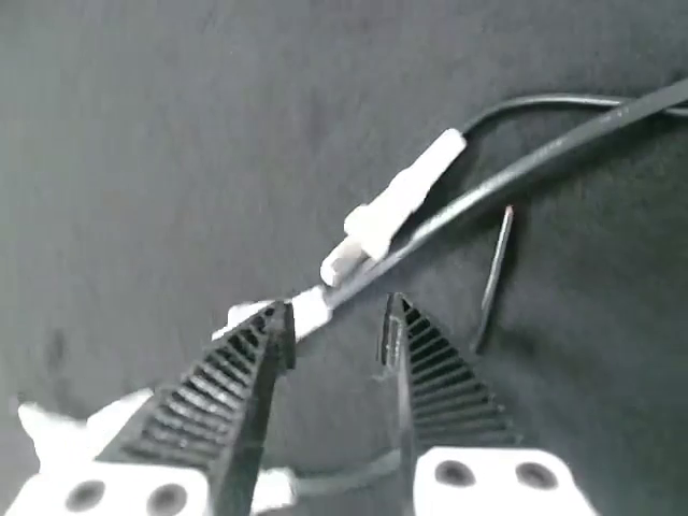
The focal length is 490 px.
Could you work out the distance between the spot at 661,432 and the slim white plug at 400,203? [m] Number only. 0.089
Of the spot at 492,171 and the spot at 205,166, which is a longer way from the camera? spot at 205,166
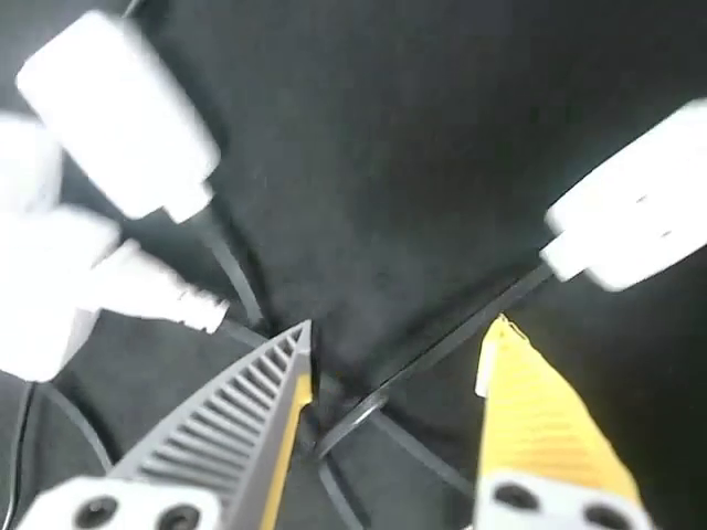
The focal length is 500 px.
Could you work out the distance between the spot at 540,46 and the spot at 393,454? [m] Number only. 0.142
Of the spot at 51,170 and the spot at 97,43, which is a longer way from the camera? spot at 51,170
